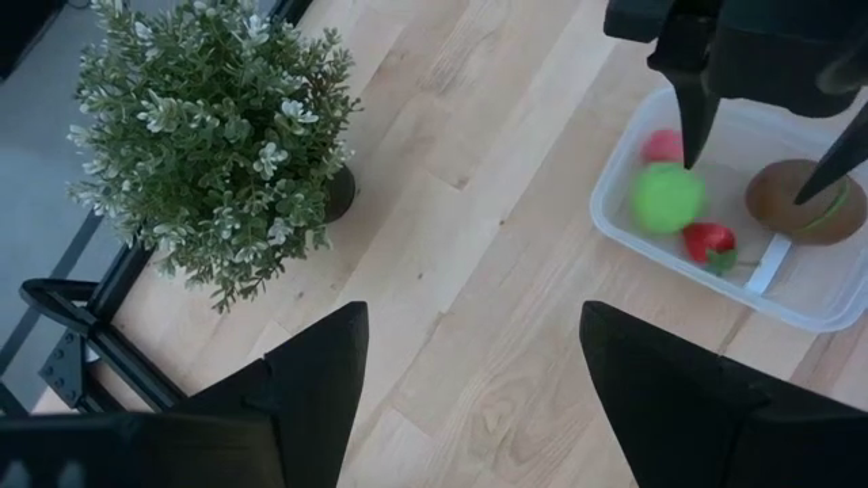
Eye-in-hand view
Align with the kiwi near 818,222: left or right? right
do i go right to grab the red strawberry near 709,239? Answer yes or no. yes
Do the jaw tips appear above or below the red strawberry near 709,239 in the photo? below
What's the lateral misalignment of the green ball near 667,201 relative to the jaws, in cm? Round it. right: 15 cm
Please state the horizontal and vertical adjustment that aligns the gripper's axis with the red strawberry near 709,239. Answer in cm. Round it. right: 18 cm, down: 4 cm
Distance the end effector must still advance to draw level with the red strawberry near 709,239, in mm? around 197 mm
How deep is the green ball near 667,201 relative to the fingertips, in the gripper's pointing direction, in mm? around 206 mm
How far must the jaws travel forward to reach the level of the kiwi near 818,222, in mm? around 175 mm
